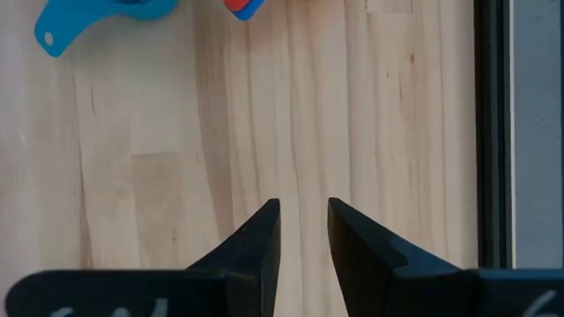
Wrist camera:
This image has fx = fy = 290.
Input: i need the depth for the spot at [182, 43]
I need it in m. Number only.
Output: 0.266
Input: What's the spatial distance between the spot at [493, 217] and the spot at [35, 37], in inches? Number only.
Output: 17.7
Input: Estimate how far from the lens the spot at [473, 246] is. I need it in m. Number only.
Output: 0.294
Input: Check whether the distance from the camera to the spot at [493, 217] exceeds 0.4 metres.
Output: no
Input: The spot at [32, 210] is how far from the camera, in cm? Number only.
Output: 26.5
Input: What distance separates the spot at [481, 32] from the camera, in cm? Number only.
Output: 27.6
